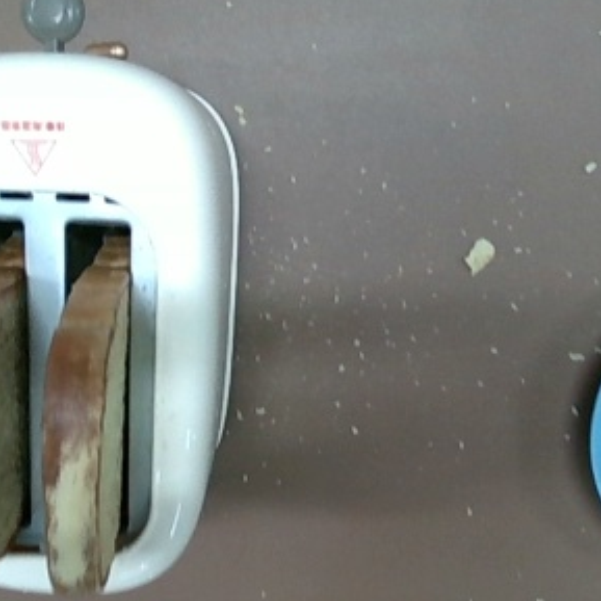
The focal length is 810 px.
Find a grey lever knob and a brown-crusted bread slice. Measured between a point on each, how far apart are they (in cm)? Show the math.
Grey lever knob: at (50, 7), depth ≈ 29.9 cm
Brown-crusted bread slice: at (88, 350), depth ≈ 25.0 cm
Offset across the image ≈ 13.2 cm
Depth offset = 29.9 − 25.0 = 4.9 cm
Total distance = √(offset across the image² + depth offset²) = √(13.2² + 4.9²) = 14.1 cm
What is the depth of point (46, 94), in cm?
29.3
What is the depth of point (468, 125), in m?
0.440
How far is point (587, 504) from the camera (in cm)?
49.2
